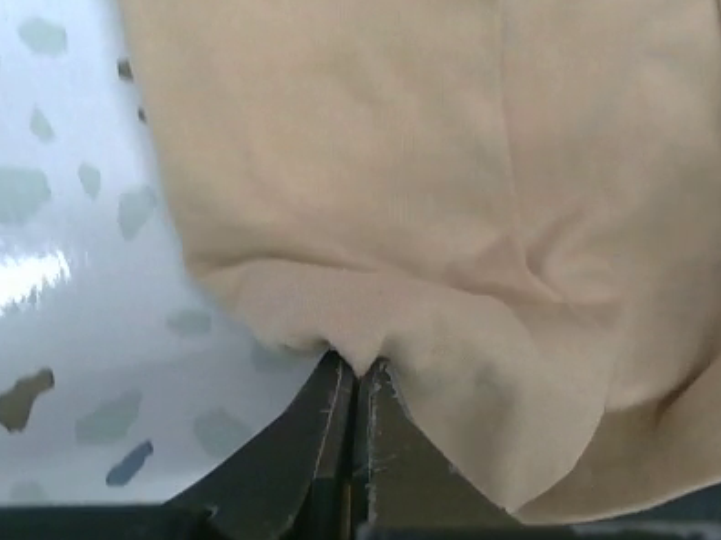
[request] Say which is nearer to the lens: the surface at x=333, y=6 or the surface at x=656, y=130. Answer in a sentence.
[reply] Looking at the surface at x=333, y=6 and the surface at x=656, y=130, what sits nearer the lens is the surface at x=333, y=6.
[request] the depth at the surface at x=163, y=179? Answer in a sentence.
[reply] The surface at x=163, y=179 has a depth from the camera of 18.4 cm.
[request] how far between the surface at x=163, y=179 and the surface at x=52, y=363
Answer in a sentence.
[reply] Measured point to point, the surface at x=163, y=179 and the surface at x=52, y=363 are 5.8 cm apart.
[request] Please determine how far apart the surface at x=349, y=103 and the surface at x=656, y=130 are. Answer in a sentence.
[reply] The estimated distance from the surface at x=656, y=130 to the surface at x=349, y=103 is 9.8 cm.
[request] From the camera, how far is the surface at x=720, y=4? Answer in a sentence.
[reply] The picture puts the surface at x=720, y=4 at a depth of 21.2 cm.
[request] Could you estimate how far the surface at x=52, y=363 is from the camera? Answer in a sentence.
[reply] The surface at x=52, y=363 appears at a camera distance of 19.2 cm.
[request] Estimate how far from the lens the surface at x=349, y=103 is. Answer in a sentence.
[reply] The z-distance from the camera to the surface at x=349, y=103 is 19.3 cm.
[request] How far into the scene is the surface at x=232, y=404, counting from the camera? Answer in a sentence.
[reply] The distance between the lens and the surface at x=232, y=404 is 20.6 cm.
